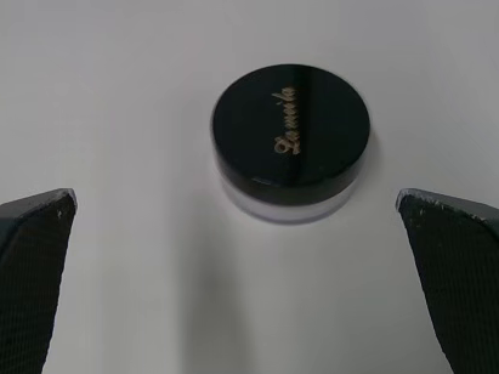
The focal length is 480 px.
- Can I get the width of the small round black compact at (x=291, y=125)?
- 5.0 centimetres
